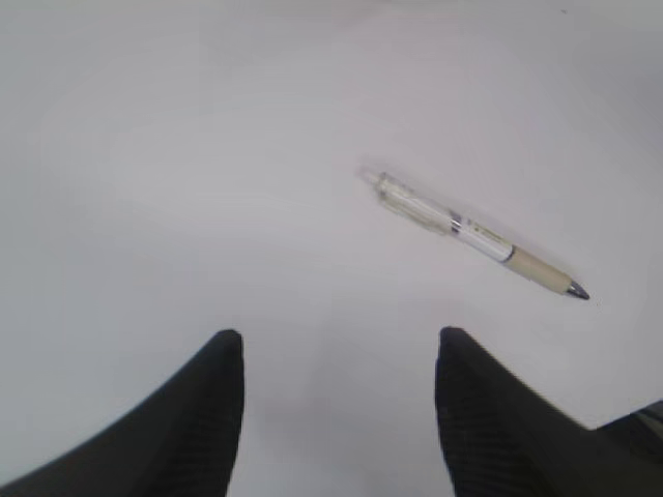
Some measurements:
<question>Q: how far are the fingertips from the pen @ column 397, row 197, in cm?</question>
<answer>16.5 cm.</answer>
